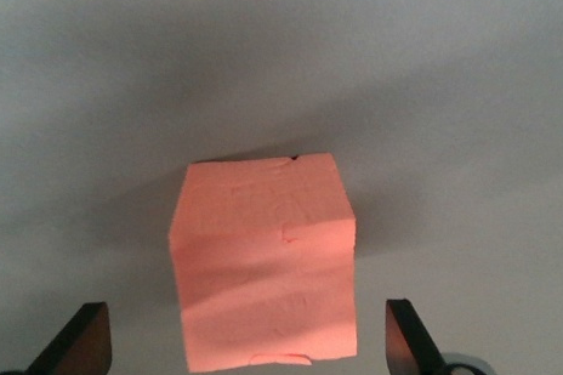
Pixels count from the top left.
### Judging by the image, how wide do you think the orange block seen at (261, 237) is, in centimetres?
6.1 cm

